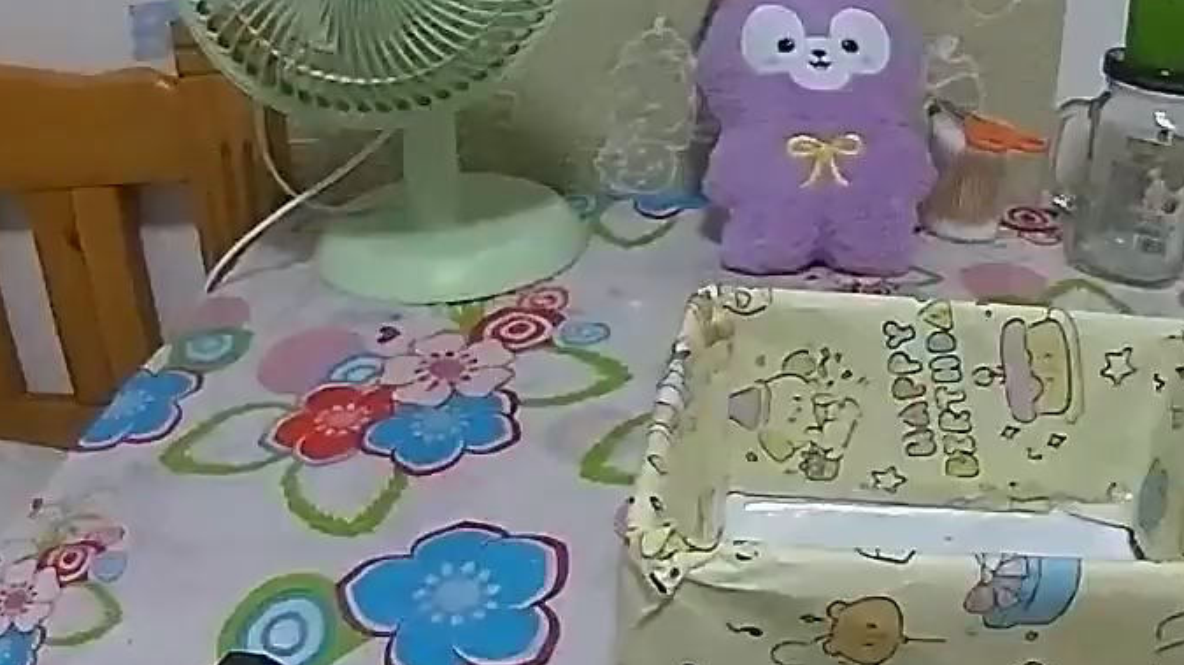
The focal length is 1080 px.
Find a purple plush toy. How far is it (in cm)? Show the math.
Position in the image: (813, 65)
Endpoints: (717, 116), (925, 104)
Span in pixels = √((925 - 717)² + (116 - 104)²) = 208 px
True span ≈ 12.9 cm
Depth = focal length · true span / span in pixels = 1080 · 12.9 / 208 = 67.0 cm
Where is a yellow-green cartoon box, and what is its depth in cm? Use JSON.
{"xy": [988, 406], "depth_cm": 39.9}
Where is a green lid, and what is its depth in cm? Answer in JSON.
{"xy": [1163, 34], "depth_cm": 59.1}
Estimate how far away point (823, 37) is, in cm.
63.7
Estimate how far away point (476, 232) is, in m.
0.625
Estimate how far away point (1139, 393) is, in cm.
39.4
